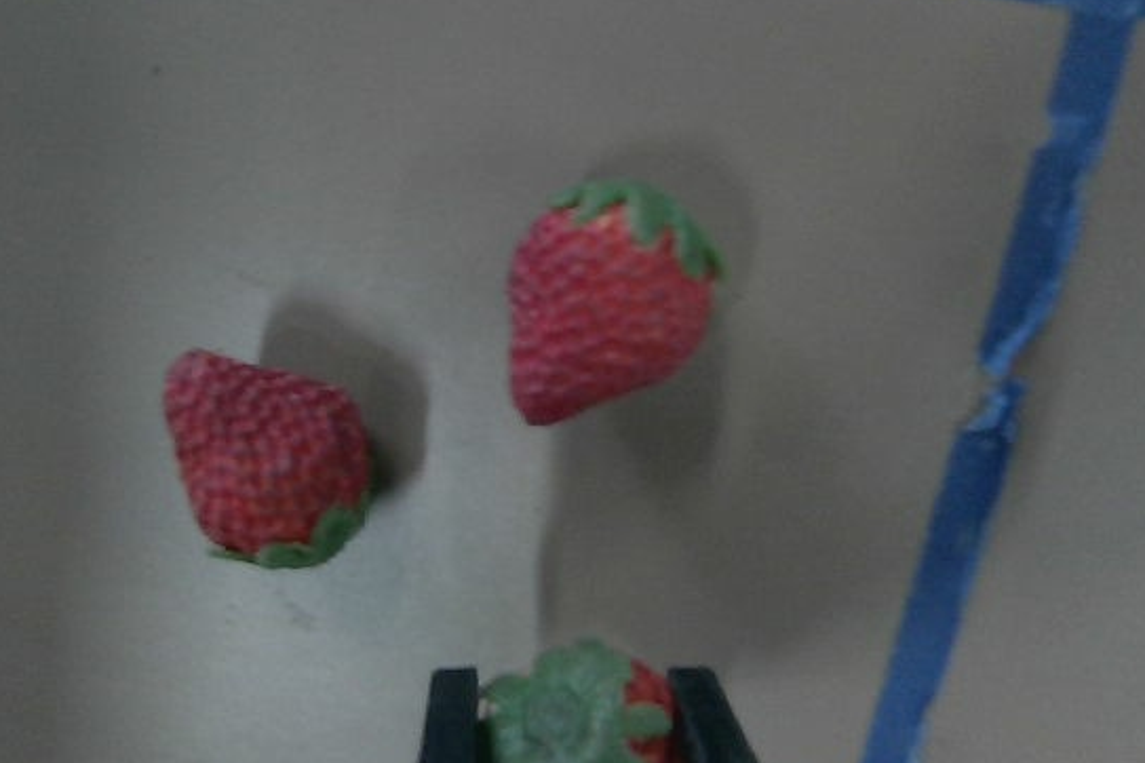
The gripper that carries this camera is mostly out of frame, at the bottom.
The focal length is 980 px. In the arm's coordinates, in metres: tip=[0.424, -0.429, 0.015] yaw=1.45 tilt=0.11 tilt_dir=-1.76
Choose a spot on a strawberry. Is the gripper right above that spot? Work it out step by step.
Strawberry: at (273, 447)
Where the gripper would land: (573, 730)
Offset right in the picture ≈ -0.044 m
Offset up in the picture ≈ 0.050 m
Picture right, in the arm's axes = (cos(yaw), sin(yaw)) = (cos(1.45), sin(1.45)) = (0.121, 0.993)
Picture up, in the arm's axes = (-sin(yaw), cos(yaw)) = (-0.993, 0.121)
Move = offset right × picture right + offset up × picture up = -0.044 × (0.121, 0.993) + 0.050 × (-0.993, 0.121) = (-0.055, -0.038) m
New position = tip + move = (0.424, -0.429) + (-0.055, -0.038) = (0.369, -0.467) m
Distance to move = √((-0.055)² + (-0.038)²) = 0.067 m
Lined up (within 0.02 m)? 0.067 ≥ 0.02, so no
